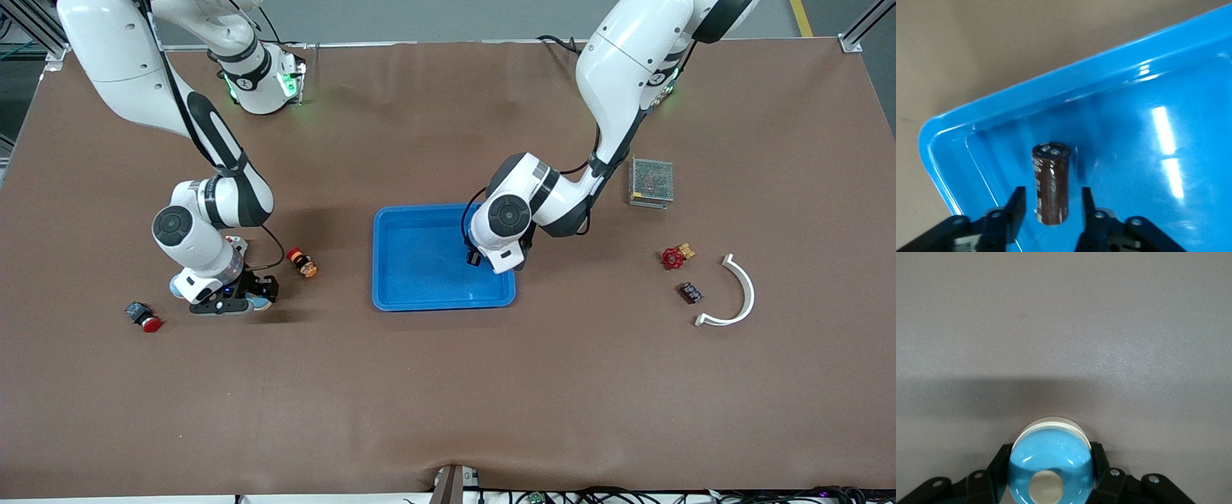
Q: Compared with the spot at [1153, 454], is the blue bell near [1052, 454] closer to the camera?
A: yes
Q: Could you check if the spot at [1055, 270] is closer to the camera than 9 cm?
A: no
Q: Give me the depth of the spot at [1134, 418]. Give it in cm. Digits only.
A: 15.4
Q: Distance of the spot at [1093, 486] from the lens in cm? Digits only.
A: 14.6
